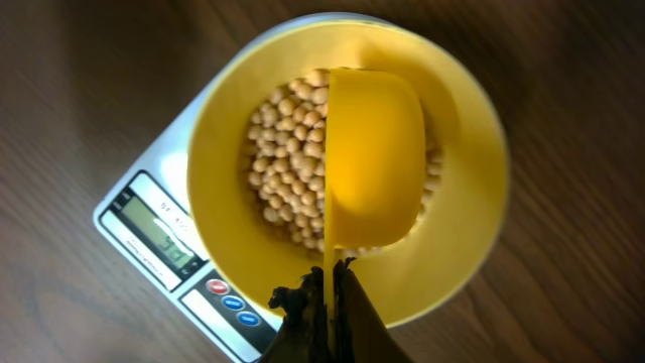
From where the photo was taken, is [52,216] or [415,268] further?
[52,216]

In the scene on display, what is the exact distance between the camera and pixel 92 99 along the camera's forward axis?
0.206 m

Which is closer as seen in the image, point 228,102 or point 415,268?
point 228,102

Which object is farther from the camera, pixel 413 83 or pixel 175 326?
pixel 175 326

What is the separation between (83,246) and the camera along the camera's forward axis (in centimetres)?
23.0

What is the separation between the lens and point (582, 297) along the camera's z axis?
0.693 ft

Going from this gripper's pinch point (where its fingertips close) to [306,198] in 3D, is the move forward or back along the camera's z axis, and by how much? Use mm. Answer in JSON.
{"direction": "forward", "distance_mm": 59}

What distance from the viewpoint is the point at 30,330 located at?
25.0 centimetres

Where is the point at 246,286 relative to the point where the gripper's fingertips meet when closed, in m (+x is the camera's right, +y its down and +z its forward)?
(-0.030, 0.010, 0.041)

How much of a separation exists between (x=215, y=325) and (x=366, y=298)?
0.180 meters

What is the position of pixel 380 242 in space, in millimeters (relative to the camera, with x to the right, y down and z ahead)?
(20, 20, 105)

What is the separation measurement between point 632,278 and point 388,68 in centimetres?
21.4

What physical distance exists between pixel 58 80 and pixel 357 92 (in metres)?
0.206

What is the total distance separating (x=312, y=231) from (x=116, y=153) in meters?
0.145

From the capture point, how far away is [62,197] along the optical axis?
0.730 feet

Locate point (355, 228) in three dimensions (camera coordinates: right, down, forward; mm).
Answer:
(11, 15, 100)

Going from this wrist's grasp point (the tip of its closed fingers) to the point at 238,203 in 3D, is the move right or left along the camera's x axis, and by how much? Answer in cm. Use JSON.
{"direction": "left", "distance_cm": 3.7}

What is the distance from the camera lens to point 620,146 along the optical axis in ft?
0.619

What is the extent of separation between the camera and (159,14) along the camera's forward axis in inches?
7.52

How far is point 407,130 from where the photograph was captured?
0.338ft

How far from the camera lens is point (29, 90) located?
0.207m

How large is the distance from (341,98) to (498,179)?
0.211 feet

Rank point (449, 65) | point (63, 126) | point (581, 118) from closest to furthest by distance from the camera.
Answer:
point (449, 65), point (581, 118), point (63, 126)

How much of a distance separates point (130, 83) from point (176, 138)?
0.054 metres

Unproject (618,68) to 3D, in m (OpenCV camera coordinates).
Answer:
(0.166, -0.062, 0.180)

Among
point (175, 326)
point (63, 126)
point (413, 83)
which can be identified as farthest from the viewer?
point (175, 326)

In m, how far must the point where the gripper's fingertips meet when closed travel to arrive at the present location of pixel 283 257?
0.064
